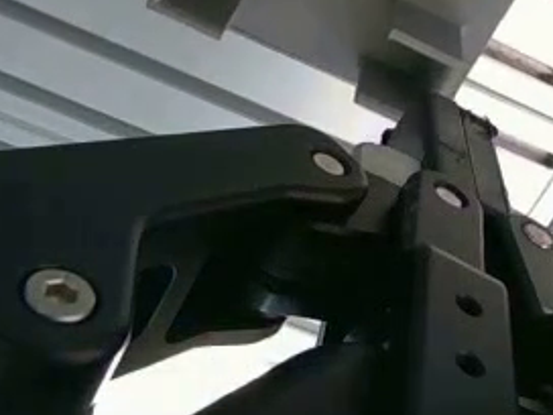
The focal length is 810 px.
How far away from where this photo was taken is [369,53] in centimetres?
36.9

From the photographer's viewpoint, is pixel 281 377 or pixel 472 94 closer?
pixel 281 377

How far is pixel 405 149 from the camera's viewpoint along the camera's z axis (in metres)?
0.147

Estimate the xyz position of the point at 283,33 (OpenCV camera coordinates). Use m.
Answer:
(0.004, -0.080, 0.370)

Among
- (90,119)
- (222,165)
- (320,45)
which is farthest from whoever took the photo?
(90,119)

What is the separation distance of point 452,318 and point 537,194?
0.337 meters

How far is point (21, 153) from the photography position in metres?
0.090

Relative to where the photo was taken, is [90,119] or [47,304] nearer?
[47,304]

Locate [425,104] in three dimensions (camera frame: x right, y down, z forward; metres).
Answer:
(0.030, -0.021, 0.161)

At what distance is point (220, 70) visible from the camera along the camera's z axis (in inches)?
15.46

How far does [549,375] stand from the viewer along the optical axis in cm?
9.7

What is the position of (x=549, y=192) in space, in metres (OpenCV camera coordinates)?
(0.141, -0.008, 0.401)

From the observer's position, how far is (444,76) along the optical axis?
0.332 metres

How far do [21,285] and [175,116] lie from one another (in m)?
0.342

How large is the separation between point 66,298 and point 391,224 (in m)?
0.052

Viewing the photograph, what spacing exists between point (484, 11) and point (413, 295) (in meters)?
0.286

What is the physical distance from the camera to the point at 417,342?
82 mm

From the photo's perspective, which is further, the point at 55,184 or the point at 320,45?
the point at 320,45

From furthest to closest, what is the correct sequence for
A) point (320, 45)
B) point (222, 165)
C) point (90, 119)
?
point (90, 119)
point (320, 45)
point (222, 165)

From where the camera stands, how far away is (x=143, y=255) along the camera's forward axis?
3.66 inches

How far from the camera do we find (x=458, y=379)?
7.9 cm

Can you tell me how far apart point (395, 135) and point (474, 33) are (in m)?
0.220
